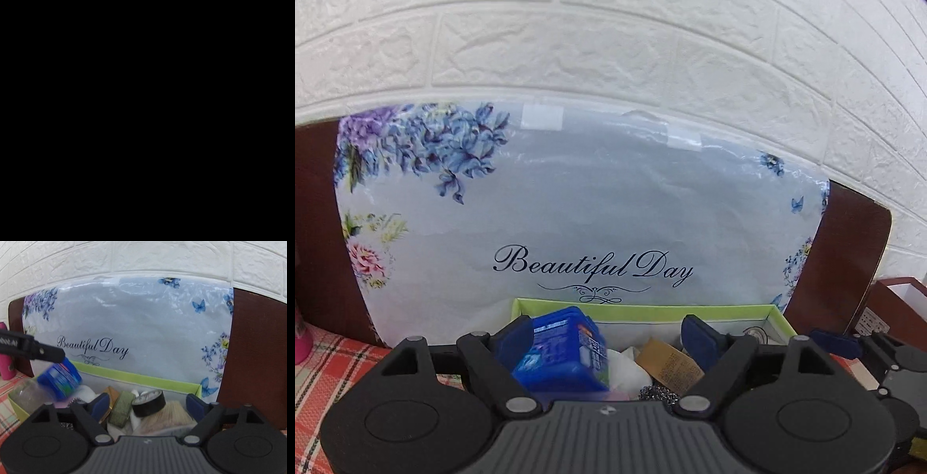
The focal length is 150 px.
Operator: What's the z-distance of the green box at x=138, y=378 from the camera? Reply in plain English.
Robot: The camera sees the green box at x=138, y=378 at a depth of 24.8 centimeters.
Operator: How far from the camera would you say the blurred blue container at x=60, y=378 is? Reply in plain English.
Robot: The blurred blue container at x=60, y=378 appears at a camera distance of 21.4 centimeters.
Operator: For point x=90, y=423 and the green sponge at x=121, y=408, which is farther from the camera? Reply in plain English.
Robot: Between point x=90, y=423 and the green sponge at x=121, y=408, the object deeper in the scene is the green sponge at x=121, y=408.
